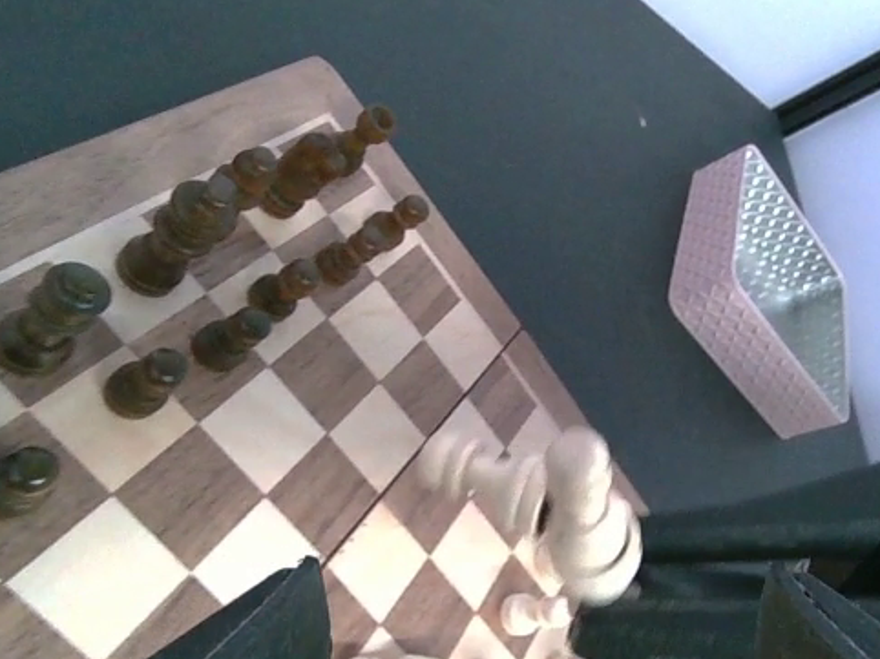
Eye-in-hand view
<question>Which one is less far from the gripper tips: the pale cream wooden chessman at pixel x=524, y=614 or the dark brown round-based chessman at pixel x=13, y=484?</question>
<answer>dark brown round-based chessman</answer>
<question>The board at pixel x=276, y=459: left or right of the hand?</question>
<answer>left</answer>
